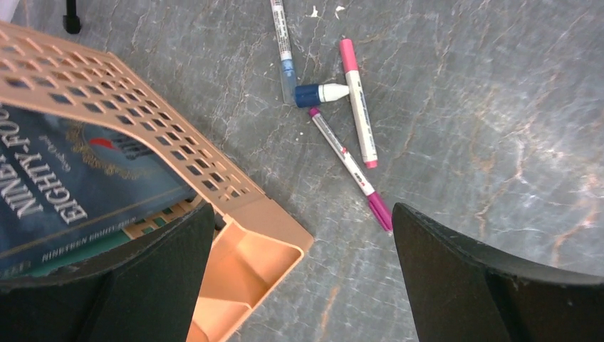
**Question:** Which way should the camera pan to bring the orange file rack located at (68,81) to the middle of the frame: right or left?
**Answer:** left

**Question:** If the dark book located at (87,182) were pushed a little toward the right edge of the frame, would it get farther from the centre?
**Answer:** no

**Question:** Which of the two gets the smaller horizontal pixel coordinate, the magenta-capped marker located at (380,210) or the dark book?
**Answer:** the dark book

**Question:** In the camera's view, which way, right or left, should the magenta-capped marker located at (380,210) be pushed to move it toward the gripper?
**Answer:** left

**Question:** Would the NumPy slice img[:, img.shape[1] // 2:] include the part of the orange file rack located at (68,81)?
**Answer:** no

